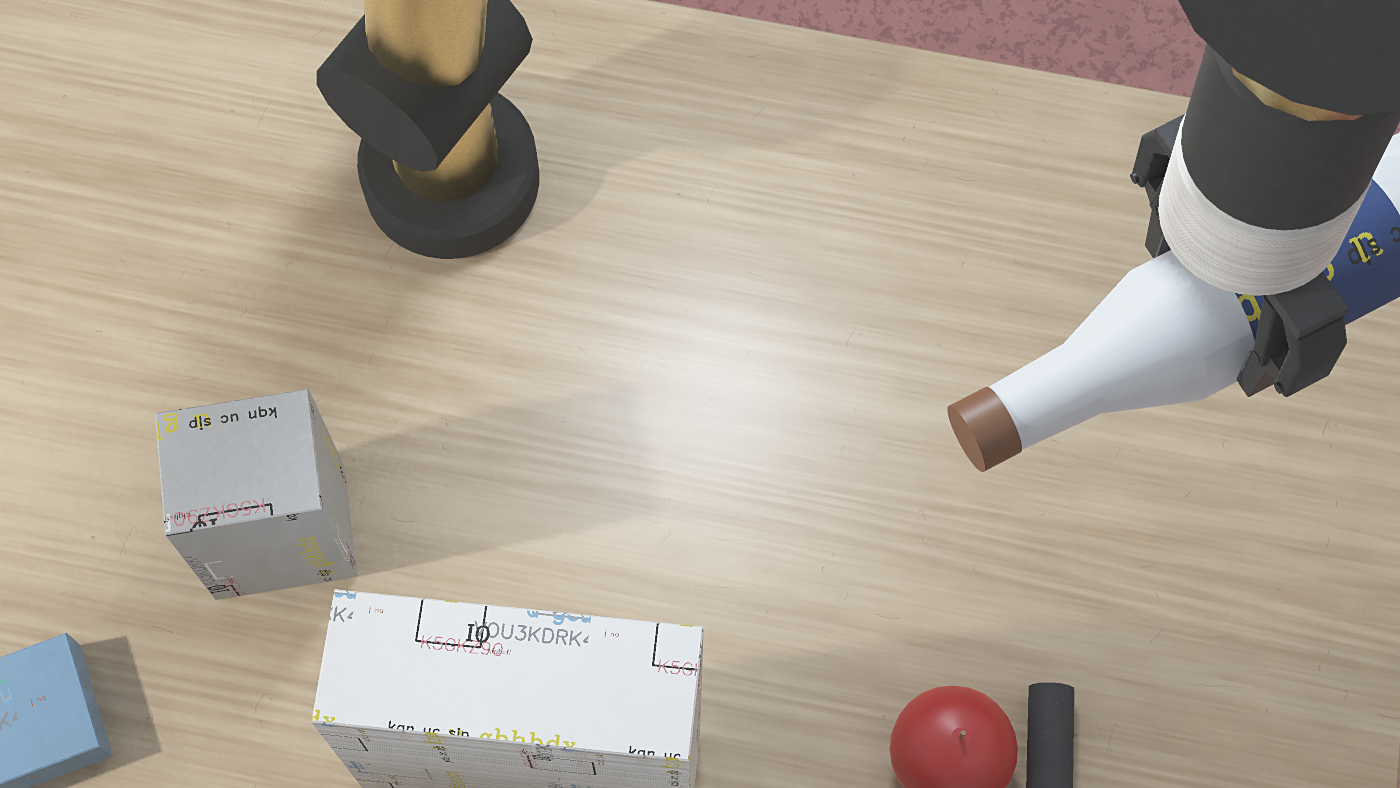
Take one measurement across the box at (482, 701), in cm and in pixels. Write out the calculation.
Actual span ≈ 16.9 cm
Opposite edges: (318, 685), (699, 724)
Span in the image = √((699 - 318)² + (724 - 685)²) = 383 px
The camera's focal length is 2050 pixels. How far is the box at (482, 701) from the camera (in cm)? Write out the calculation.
Depth = focal length · actual span / span in the image = 2050 · 16.9 / 383 = 90.5 cm
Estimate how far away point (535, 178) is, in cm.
121.9
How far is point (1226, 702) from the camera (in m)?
1.13
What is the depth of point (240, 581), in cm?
112.3
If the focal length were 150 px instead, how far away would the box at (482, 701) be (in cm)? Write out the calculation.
Depth = focal length · actual span / span in the image = 150 · 16.9 / 383 = 6.6 cm
